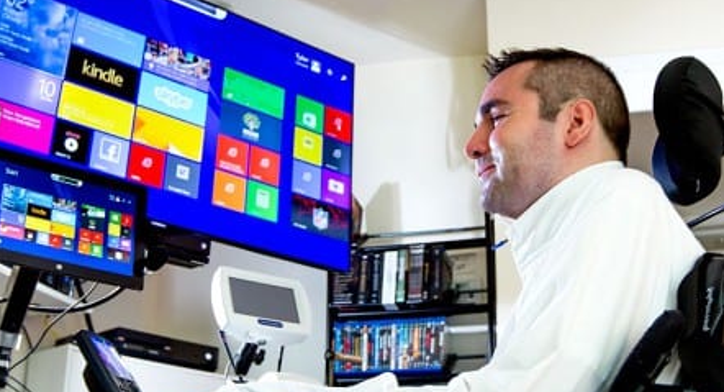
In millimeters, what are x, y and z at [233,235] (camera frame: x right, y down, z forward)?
(-377, 116, 2925)

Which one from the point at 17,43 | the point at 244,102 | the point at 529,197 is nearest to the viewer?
the point at 529,197

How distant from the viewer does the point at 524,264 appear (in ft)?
4.91

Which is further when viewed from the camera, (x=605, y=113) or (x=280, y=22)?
(x=280, y=22)

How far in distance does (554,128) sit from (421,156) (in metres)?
2.31

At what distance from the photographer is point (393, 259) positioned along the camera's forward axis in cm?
358

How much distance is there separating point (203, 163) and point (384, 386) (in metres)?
1.82

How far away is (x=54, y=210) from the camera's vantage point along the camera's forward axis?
2.36m

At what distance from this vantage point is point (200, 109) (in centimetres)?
295

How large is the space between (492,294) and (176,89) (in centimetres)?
130

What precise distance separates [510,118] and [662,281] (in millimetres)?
605

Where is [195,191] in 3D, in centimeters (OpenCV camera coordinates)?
(-48, -1, 286)

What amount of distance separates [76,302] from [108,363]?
113cm

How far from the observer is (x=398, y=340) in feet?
11.4

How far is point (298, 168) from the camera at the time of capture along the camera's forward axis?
316 cm

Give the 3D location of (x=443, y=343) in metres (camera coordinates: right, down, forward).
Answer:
(0.28, 0.51, 3.40)

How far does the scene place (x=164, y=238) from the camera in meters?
2.83

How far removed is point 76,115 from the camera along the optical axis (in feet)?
8.70

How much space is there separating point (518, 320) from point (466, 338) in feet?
8.09

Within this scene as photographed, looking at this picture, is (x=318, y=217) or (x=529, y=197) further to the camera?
(x=318, y=217)

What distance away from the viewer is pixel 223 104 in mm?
3020

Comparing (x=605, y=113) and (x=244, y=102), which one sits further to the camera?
(x=244, y=102)

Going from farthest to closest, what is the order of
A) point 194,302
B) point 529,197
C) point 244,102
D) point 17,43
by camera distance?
1. point 194,302
2. point 244,102
3. point 17,43
4. point 529,197
